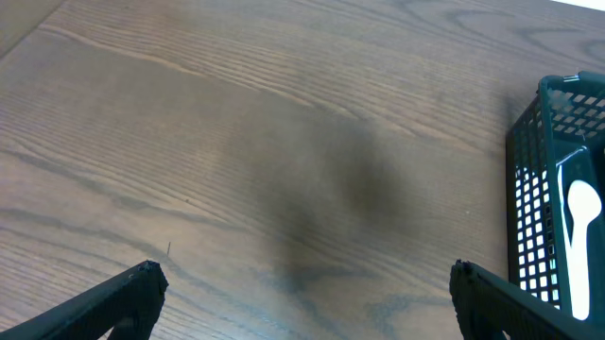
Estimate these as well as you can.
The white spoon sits 16.0 inches from the gripper's fingertips.
